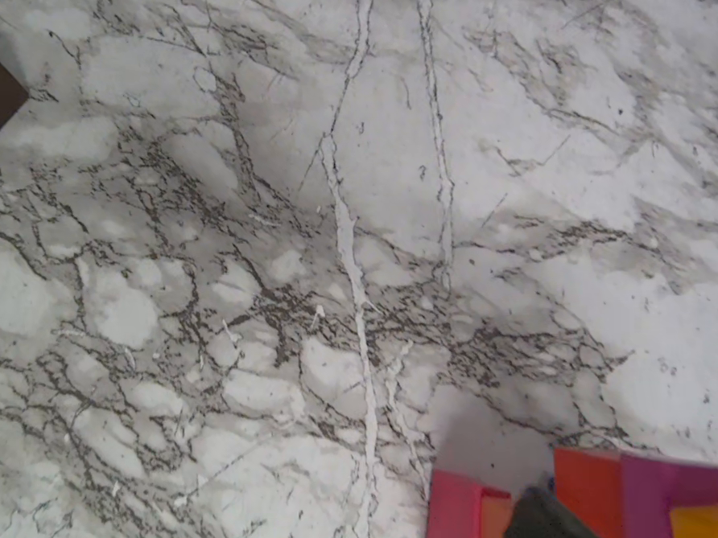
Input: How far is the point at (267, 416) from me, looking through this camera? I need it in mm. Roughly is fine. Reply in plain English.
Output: Maybe 218 millimetres.
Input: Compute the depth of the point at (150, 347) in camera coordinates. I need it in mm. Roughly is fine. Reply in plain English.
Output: Around 203 millimetres.
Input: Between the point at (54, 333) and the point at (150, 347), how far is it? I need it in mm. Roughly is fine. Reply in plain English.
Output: roughly 37 millimetres
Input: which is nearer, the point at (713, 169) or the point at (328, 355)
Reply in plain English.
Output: That would be the point at (328, 355).
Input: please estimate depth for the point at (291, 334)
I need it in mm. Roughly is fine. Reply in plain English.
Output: Somewhere near 226 millimetres.
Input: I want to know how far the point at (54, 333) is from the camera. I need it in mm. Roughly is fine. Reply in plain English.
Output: Looks like 190 millimetres.
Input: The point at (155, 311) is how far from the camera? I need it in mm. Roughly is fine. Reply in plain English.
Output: 205 millimetres from the camera.
